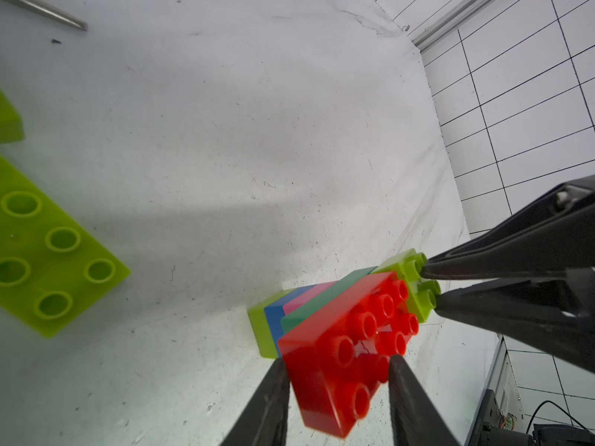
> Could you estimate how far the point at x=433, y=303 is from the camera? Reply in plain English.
The estimated depth of the point at x=433, y=303 from the camera is 124 mm.
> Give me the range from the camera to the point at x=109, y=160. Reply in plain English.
The depth at the point at x=109, y=160 is 141 mm.
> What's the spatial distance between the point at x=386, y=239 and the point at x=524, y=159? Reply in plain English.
From the point at x=386, y=239 to the point at x=524, y=159 it is 469 mm.
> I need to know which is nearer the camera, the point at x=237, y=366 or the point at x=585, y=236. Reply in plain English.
Depth-wise, of the point at x=237, y=366 and the point at x=585, y=236, the nearer is the point at x=585, y=236.
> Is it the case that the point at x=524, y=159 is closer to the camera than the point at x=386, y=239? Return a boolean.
false
